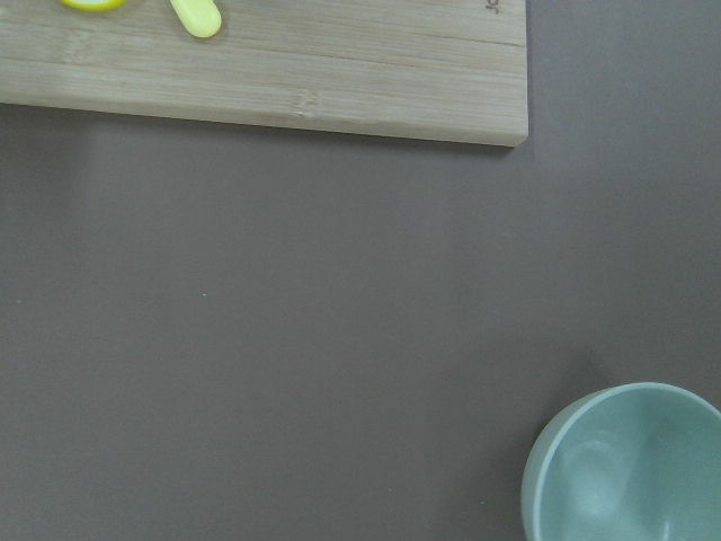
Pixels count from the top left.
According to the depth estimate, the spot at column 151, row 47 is 306 millimetres from the camera.
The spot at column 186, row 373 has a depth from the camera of 299 millimetres.
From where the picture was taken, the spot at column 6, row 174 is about 298 millimetres away.
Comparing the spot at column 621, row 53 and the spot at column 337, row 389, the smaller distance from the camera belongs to the spot at column 337, row 389.
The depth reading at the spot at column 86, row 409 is 288 millimetres.
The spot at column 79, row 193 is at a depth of 303 millimetres.
